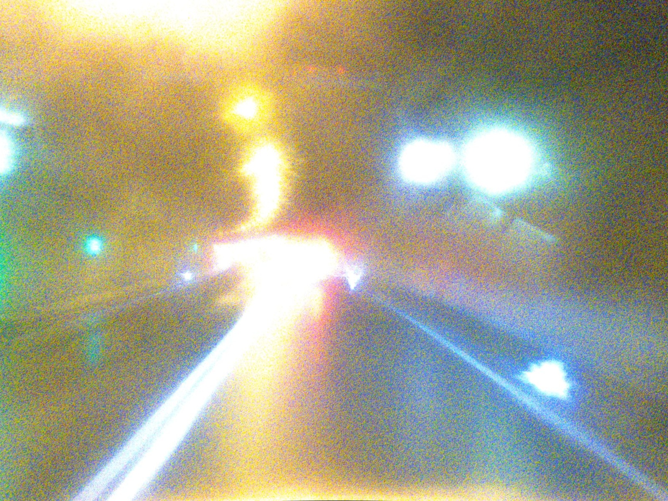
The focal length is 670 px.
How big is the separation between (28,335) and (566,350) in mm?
8629

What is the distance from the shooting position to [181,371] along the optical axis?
7.62 m

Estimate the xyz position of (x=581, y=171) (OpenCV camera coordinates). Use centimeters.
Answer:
(361, -110, 981)

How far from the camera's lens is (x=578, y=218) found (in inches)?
402

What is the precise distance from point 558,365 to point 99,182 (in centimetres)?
1603

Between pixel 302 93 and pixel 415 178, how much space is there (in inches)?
204

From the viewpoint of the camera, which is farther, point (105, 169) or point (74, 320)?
point (105, 169)

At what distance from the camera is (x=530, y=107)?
11.5m

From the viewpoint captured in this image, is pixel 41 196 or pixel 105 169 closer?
pixel 41 196

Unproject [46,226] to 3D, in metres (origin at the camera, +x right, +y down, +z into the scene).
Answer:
(-7.16, -0.57, 16.77)

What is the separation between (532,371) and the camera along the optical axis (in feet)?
25.7

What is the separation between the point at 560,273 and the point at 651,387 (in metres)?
3.79

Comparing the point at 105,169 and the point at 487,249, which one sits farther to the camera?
the point at 105,169

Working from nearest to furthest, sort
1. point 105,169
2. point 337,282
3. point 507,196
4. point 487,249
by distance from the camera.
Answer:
point 507,196, point 487,249, point 105,169, point 337,282

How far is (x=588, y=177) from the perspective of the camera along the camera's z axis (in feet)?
31.2

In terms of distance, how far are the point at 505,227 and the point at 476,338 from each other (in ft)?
13.6

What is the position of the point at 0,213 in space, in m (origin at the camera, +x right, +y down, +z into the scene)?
(-7.01, -0.74, 14.18)

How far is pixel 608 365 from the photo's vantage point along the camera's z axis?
27.0 feet

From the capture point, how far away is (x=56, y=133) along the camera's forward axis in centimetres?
1590

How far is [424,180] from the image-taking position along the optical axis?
65.8 ft

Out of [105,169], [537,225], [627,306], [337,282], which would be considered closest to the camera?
[627,306]

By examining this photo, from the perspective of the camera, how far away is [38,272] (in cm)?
1586

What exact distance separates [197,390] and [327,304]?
21866 mm
